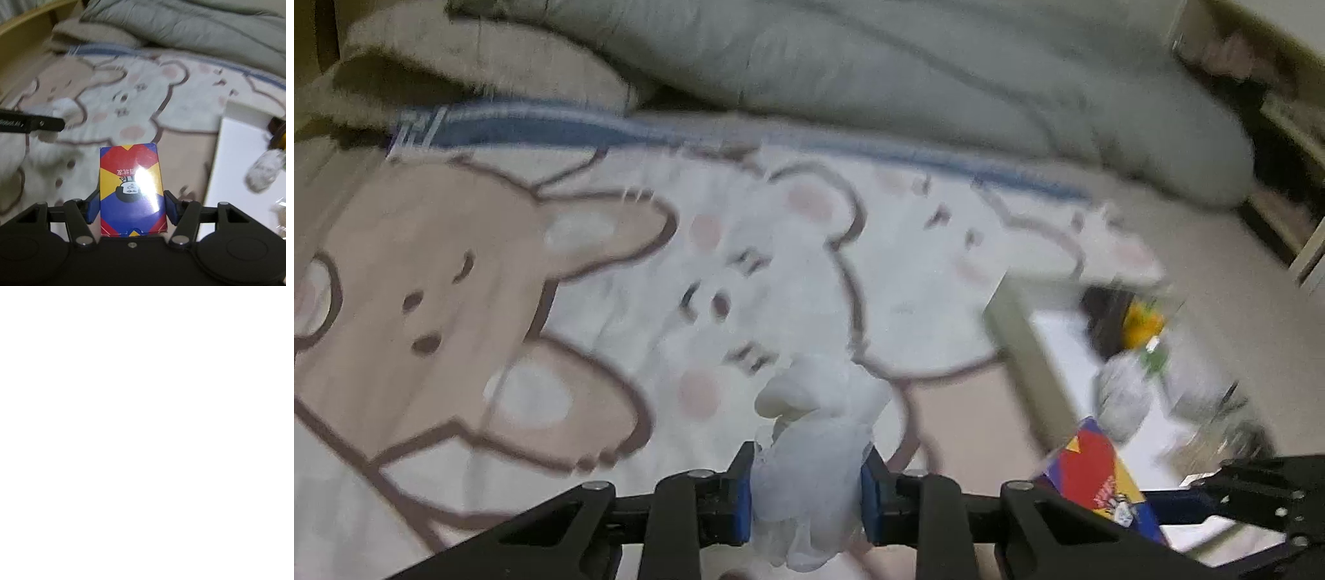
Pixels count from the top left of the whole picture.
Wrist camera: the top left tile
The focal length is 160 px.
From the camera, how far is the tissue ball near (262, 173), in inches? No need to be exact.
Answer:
Somewhere near 8 inches.
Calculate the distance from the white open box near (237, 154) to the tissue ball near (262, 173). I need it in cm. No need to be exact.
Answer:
roughly 7 centimeters
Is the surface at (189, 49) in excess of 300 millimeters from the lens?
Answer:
yep
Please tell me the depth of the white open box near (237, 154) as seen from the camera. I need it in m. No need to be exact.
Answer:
I'd say 0.27 meters.
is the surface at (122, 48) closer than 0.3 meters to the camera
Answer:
nope
